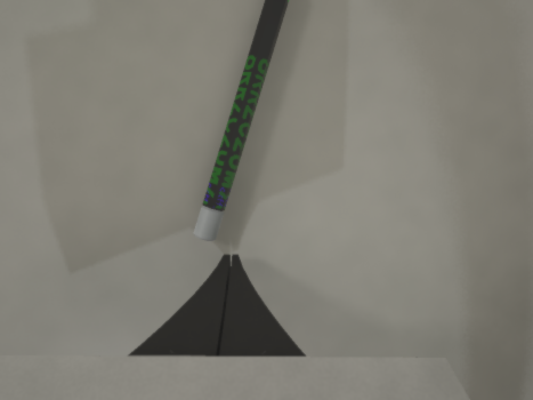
Please report the distance between the fingertips and the pencil near (x=245, y=102). Use meters. 0.075 metres
Please report the distance between the fingertips and the spot at pixel (x=299, y=124). Use meters. 0.077 metres
Please report the distance between the fingertips and the spot at pixel (x=419, y=46). Use meters. 0.160 metres
Please report the distance between the fingertips and the spot at pixel (x=62, y=16). Use meters. 0.125 metres
